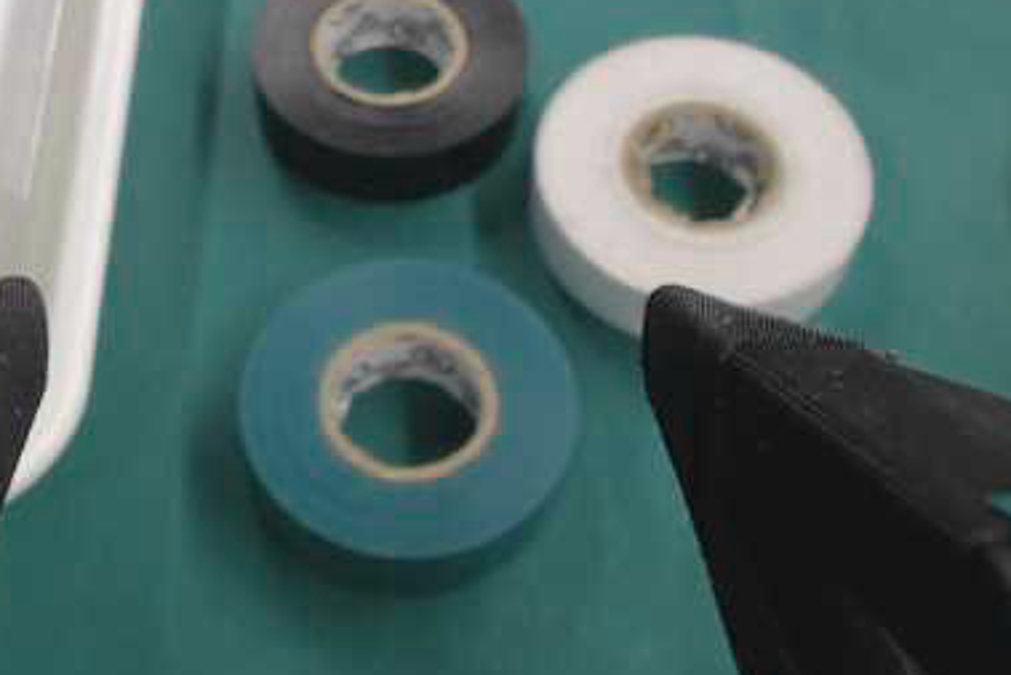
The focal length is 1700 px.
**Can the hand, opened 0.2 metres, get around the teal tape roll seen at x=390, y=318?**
yes

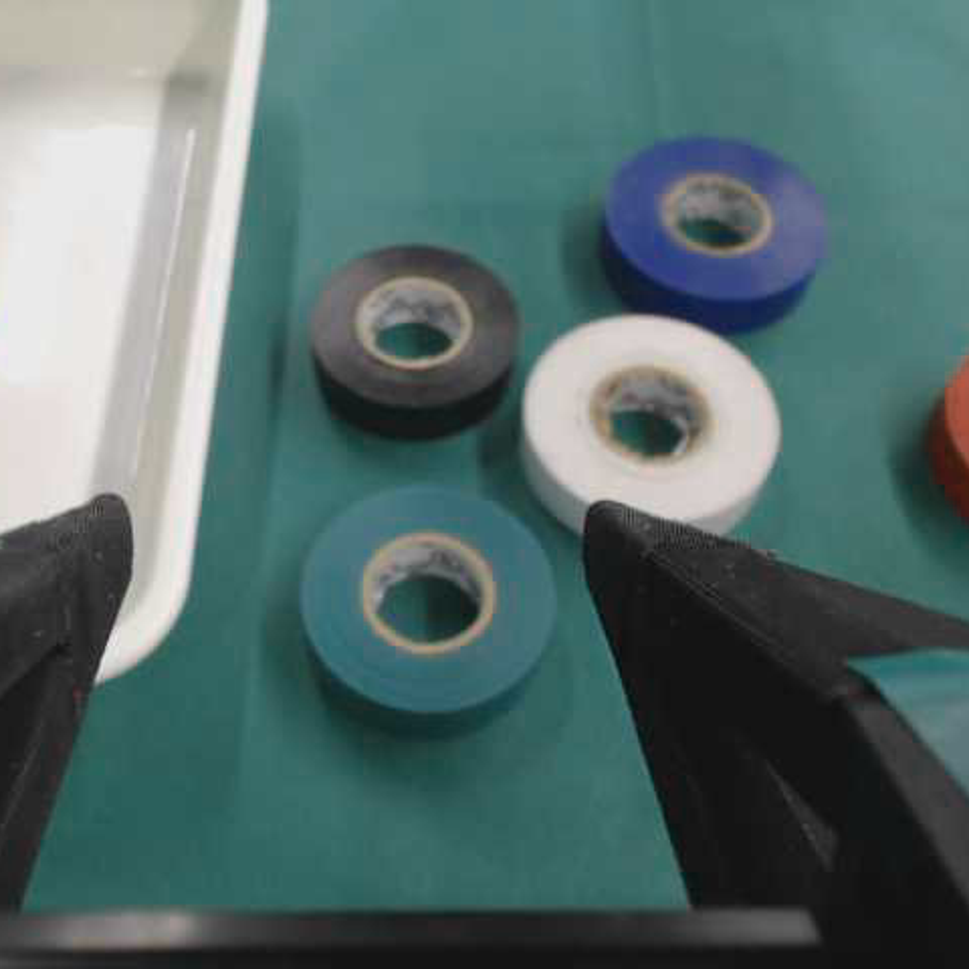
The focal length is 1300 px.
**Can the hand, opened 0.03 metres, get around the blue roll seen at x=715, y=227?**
no

